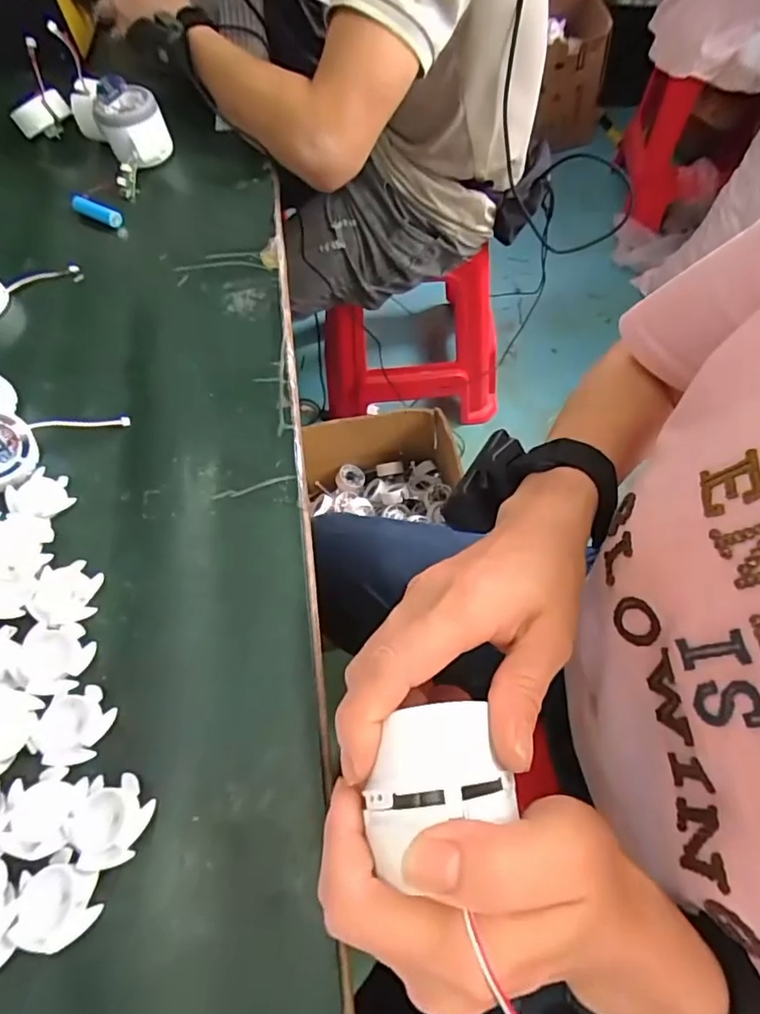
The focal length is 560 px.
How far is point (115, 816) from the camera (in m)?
0.28
